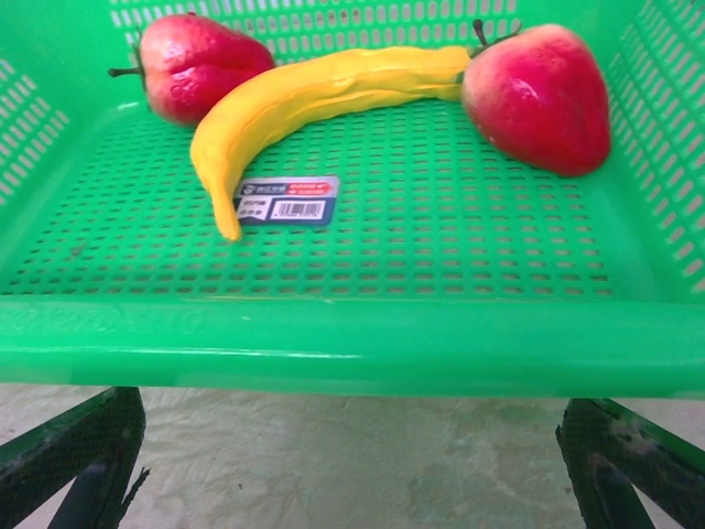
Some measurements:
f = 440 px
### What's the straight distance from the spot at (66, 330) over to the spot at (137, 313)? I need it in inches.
0.5

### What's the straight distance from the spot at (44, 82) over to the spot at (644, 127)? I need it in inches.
12.2

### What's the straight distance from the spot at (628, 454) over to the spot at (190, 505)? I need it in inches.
5.2

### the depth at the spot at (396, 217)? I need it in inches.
7.9

